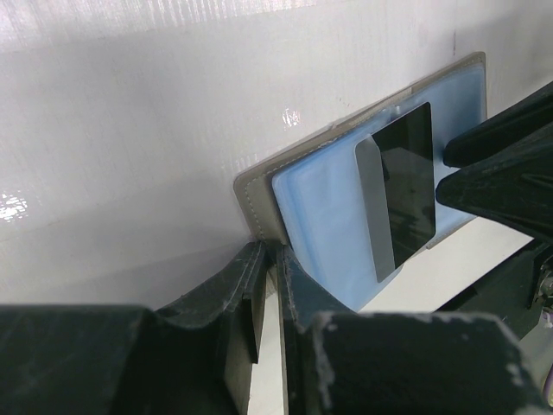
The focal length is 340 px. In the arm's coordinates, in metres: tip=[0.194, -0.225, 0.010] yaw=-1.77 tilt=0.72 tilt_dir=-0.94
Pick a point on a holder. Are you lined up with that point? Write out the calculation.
Holder: pixel (324, 216)
Going straight down, the gripper lands at: (269, 247)
Offset right in the image: about 0.024 m
Offset up in the image: about 0.012 m
Image right, in the arm's axes = (cos(yaw), sin(yaw)) = (cos(-1.77), sin(-1.77)) = (-0.198, -0.980)
Image up, in the arm's axes = (-sin(yaw), cos(yaw)) = (0.980, -0.198)
Move = offset right * image right + offset up * image up = 0.024 * (-0.198, -0.980) + 0.012 * (0.980, -0.198) = (0.007, -0.026) m
Goal = tip + move = (0.194, -0.225) + (0.007, -0.026) = (0.201, -0.251) m
Length of the move = sqrt(0.007^2 + (-0.026)^2) = 0.027 m
Lined up (within 0.02 m)? 0.027 >= 0.02, so no
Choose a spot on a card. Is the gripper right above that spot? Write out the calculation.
Card: pixel (406, 190)
Going straight down, the gripper lands at: (269, 247)
Offset right in the image: about 0.080 m
Offset up in the image: about 0.014 m
Image right, in the arm's axes = (cos(yaw), sin(yaw)) = (cos(-1.77), sin(-1.77)) = (-0.198, -0.980)
Image up, in the arm's axes = (-sin(yaw), cos(yaw)) = (0.980, -0.198)
Move = offset right * image right + offset up * image up = 0.080 * (-0.198, -0.980) + 0.014 * (0.980, -0.198) = (-0.002, -0.081) m
Goal = tip + move = (0.194, -0.225) + (-0.002, -0.081) = (0.192, -0.306) m
Length of the move = sqrt((-0.002)^2 + (-0.081)^2) = 0.081 m
Lined up (within 0.02 m)? 0.081 >= 0.02, so no
